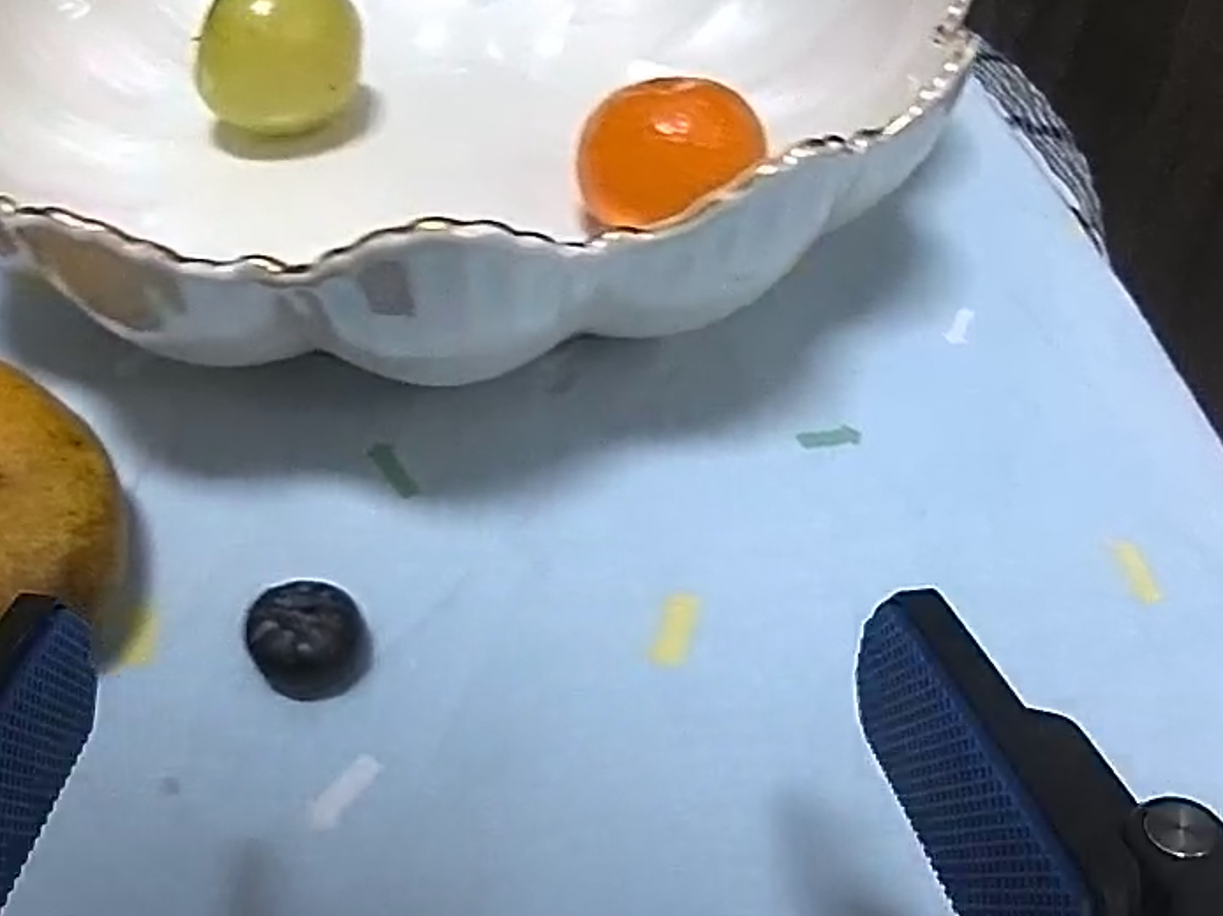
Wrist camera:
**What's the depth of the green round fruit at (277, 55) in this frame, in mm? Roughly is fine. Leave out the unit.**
276

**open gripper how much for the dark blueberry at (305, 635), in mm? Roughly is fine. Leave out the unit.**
21

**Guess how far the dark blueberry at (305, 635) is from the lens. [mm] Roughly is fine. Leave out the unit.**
174

